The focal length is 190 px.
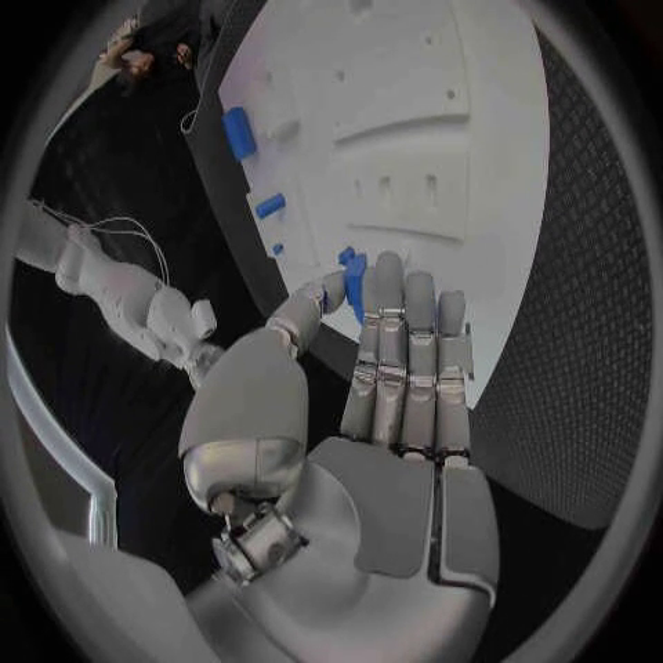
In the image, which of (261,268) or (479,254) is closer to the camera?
(479,254)

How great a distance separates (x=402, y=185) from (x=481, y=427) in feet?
0.817

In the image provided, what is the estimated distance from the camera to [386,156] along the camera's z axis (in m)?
0.110

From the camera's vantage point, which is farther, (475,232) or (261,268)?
(261,268)

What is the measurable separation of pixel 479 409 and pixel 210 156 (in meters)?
0.648

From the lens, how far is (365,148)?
123mm

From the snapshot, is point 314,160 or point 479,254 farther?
point 314,160

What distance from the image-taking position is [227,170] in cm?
29.9

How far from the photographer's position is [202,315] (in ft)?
0.784

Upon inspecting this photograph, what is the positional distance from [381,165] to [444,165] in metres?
0.046

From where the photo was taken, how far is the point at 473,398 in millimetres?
178

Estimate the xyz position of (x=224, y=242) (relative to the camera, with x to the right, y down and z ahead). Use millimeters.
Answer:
(-411, -264, 595)

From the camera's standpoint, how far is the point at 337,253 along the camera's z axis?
218mm

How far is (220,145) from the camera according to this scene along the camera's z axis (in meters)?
0.265

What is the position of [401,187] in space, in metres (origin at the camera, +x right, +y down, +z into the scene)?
(0.048, -0.084, 0.117)

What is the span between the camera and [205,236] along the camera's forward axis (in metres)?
0.536

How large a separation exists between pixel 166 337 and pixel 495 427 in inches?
17.64
